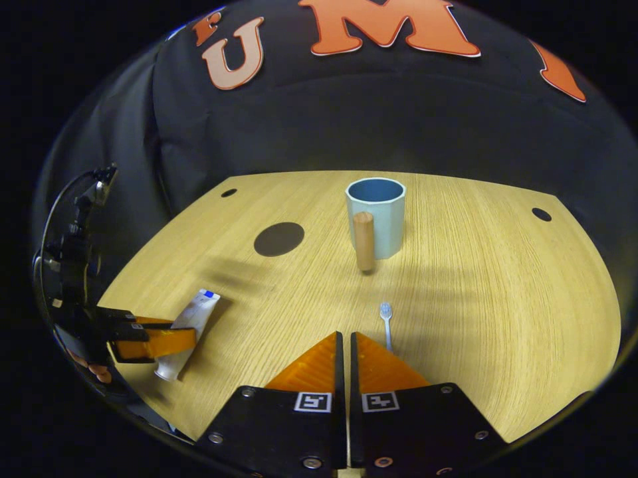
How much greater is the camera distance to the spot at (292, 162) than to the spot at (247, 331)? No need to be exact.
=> Around 376 millimeters.
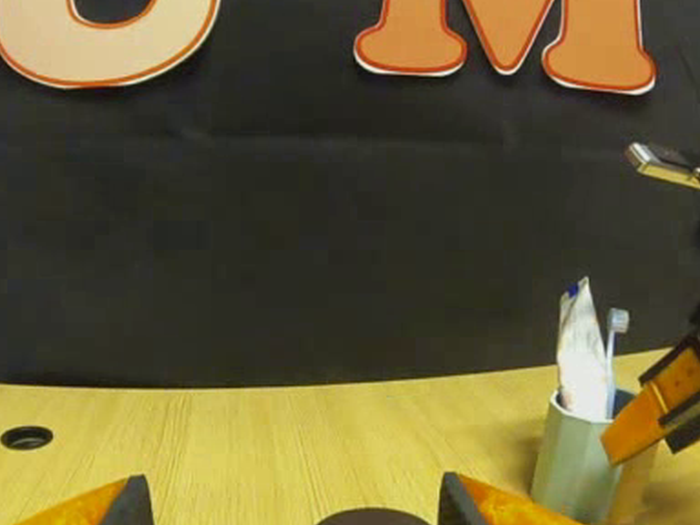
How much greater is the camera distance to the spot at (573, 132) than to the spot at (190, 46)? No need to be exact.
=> Around 99 millimeters.
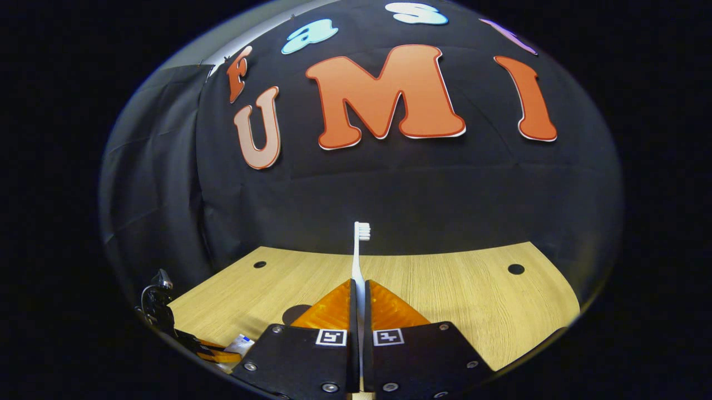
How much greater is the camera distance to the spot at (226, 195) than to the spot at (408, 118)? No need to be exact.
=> Around 249 millimeters.
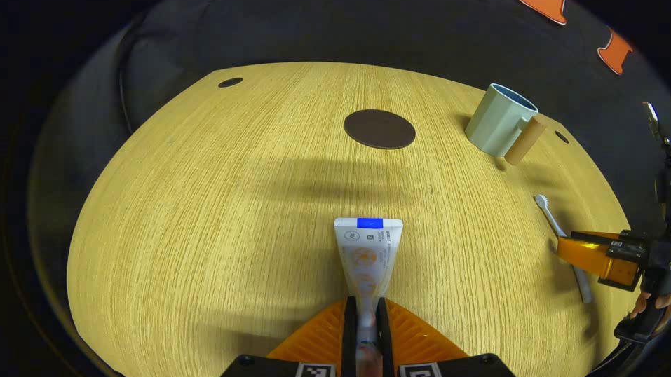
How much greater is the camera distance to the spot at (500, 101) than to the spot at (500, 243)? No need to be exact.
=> Around 44 millimeters.
